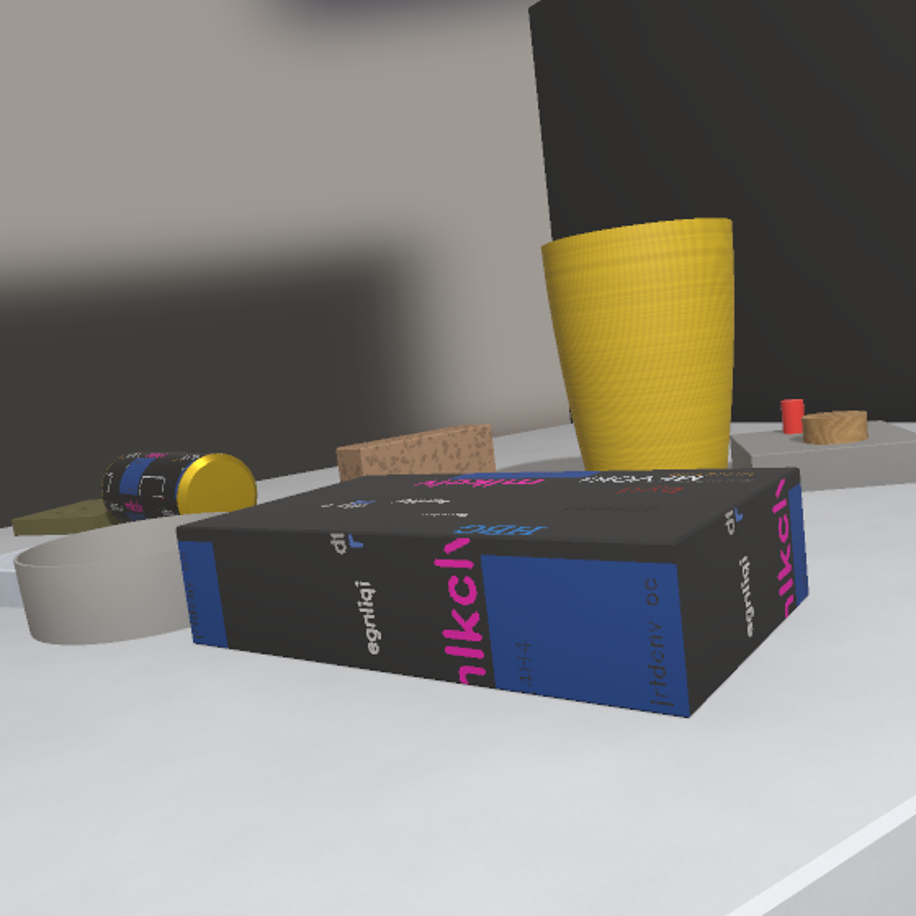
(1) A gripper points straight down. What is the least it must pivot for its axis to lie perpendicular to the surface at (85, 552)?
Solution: 88 degrees
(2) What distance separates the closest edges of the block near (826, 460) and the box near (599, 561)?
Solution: 18 centimetres
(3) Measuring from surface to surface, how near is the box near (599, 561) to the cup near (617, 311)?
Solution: 10 centimetres
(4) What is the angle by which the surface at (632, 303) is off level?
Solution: 86 degrees
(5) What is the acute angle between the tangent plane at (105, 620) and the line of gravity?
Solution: 3 degrees
